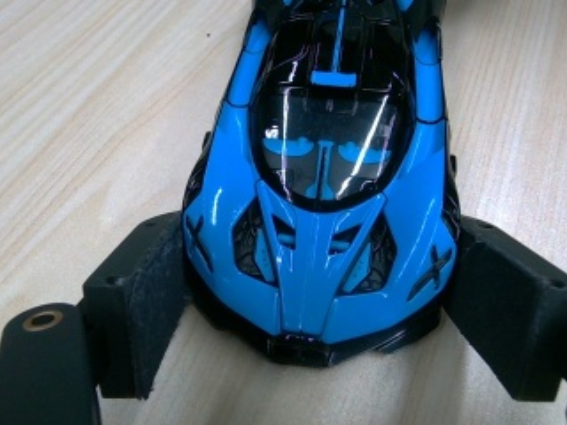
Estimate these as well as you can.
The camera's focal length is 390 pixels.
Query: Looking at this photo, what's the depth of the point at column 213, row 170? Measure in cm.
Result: Its depth is about 8.9 cm.
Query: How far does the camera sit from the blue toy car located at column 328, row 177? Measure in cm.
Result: I'd say 8.6 cm.
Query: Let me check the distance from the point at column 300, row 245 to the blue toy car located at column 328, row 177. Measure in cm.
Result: Looks like 1.7 cm.
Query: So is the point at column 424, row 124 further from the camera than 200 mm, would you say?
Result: No
